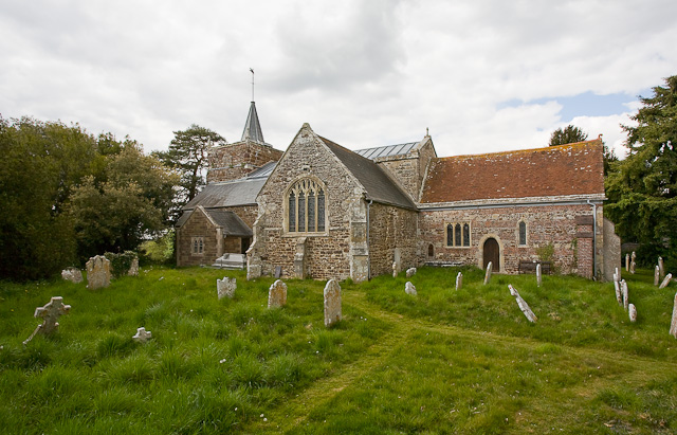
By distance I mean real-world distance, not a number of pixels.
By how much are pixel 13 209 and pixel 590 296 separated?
19.0 m

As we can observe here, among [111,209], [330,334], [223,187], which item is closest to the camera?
[330,334]

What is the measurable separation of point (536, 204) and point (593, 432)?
48.1 feet

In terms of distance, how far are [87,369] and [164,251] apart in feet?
116

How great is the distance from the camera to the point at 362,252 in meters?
15.5

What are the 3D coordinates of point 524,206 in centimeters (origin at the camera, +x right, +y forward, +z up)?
(895, 1797, 51)

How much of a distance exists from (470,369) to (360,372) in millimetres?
1925

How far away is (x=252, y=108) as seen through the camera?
36.5 meters

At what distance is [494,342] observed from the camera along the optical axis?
8211 mm

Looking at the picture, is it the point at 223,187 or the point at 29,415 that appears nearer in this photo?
the point at 29,415

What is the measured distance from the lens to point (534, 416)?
5219mm

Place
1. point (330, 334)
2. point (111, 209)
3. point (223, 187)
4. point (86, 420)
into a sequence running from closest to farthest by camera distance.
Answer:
point (86, 420) < point (330, 334) < point (111, 209) < point (223, 187)

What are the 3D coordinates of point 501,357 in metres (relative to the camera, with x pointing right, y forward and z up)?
(3.18, 7.26, -2.72)

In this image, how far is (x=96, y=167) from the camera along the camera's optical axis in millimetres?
23609

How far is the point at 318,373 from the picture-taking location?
20.5 ft

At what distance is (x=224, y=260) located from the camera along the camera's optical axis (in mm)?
21703

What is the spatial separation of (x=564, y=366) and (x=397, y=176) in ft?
51.1

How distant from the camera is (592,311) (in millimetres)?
9680

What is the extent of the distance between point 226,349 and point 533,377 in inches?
208

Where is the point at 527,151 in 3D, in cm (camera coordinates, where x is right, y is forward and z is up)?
(1038, 2050, 361)

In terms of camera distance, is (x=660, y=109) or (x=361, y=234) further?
(x=660, y=109)

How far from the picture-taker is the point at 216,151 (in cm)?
3516

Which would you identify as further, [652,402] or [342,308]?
[342,308]
